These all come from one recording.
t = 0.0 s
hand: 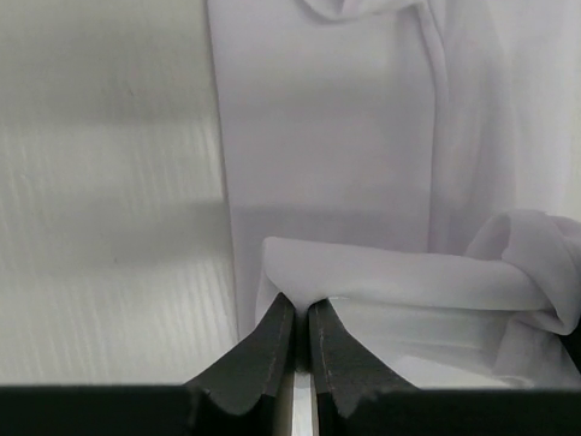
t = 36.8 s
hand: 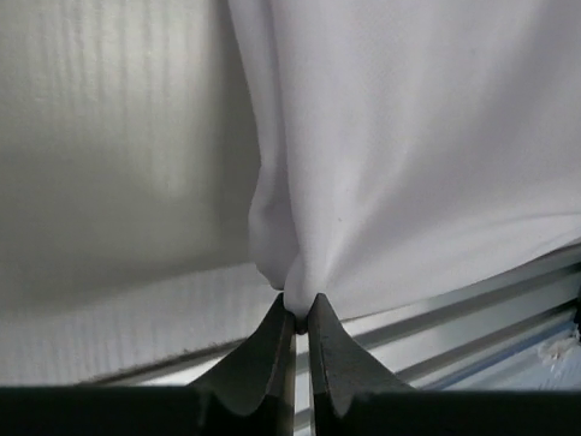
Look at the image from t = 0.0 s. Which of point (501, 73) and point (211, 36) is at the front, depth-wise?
Should be point (211, 36).
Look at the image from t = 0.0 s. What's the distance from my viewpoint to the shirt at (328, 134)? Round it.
Its depth is about 9 inches.
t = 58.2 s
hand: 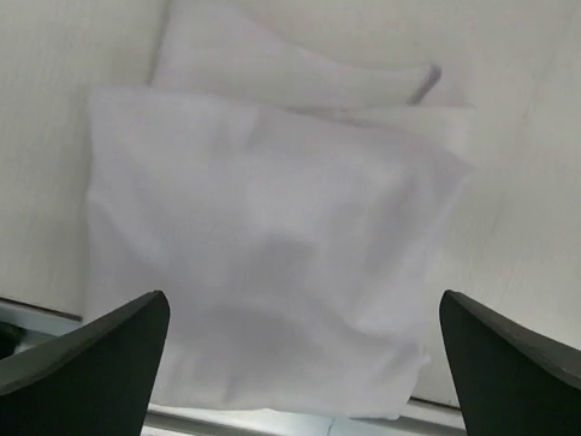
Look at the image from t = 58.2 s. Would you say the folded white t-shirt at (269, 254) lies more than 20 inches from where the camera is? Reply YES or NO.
NO
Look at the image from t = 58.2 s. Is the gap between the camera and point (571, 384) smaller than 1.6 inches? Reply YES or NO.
NO
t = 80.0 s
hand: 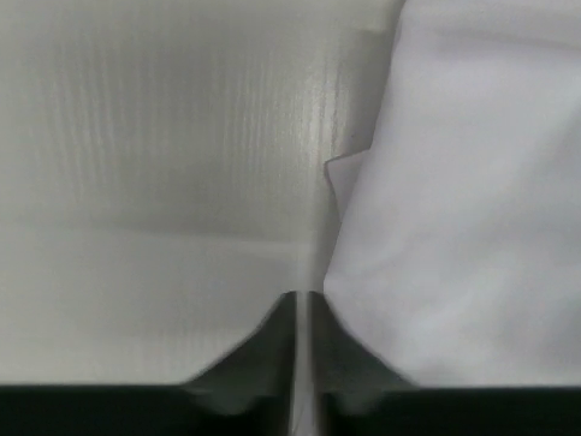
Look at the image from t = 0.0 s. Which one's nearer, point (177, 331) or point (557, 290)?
Point (557, 290) sits closer.
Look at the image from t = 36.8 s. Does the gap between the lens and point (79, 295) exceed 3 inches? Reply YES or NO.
YES
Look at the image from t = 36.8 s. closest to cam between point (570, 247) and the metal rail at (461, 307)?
The closer one is the metal rail at (461, 307).
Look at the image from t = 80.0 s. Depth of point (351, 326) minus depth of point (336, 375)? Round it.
Something like 3 inches.
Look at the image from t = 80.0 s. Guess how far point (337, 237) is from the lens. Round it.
I'd say 7 inches.
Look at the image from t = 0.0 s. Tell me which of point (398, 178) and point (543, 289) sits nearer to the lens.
Looks like point (543, 289).
